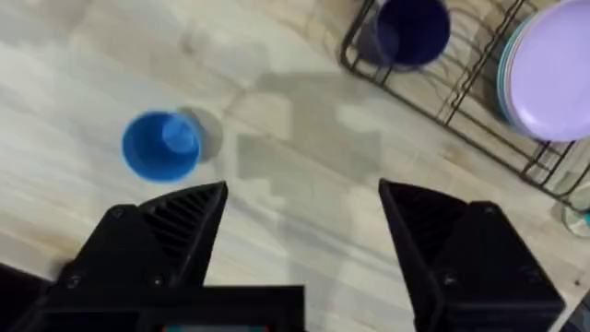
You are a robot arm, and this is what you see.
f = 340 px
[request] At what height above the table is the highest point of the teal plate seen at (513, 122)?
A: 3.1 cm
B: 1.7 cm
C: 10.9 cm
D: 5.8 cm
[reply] D
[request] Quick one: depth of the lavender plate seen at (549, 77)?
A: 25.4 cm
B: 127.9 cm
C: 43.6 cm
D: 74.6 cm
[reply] C
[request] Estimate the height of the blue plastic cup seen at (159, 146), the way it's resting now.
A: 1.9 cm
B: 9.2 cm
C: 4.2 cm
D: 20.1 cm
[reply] B
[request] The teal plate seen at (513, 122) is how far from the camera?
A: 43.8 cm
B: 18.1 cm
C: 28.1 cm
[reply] A
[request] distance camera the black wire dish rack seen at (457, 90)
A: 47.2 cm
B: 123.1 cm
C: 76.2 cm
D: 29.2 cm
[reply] A
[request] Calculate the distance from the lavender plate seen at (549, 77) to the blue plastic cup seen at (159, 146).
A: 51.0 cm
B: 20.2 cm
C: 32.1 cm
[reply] A
